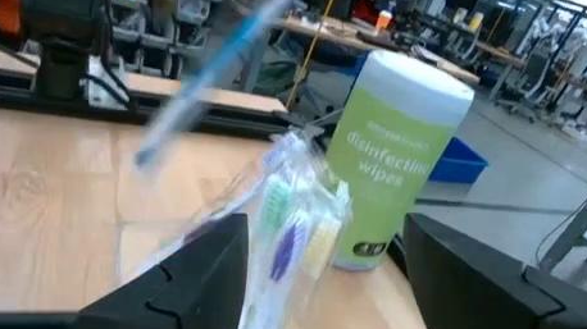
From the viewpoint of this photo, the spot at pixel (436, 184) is 2.93 metres away.
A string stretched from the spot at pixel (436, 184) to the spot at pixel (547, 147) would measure 2.93 metres.
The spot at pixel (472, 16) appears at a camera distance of 4.94 metres.
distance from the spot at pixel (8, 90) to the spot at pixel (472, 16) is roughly 5.37 metres
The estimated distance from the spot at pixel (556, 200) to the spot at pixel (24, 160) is 4.03 metres.
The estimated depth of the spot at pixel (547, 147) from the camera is 5.00 metres.
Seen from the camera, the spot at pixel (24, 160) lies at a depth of 0.41 metres.
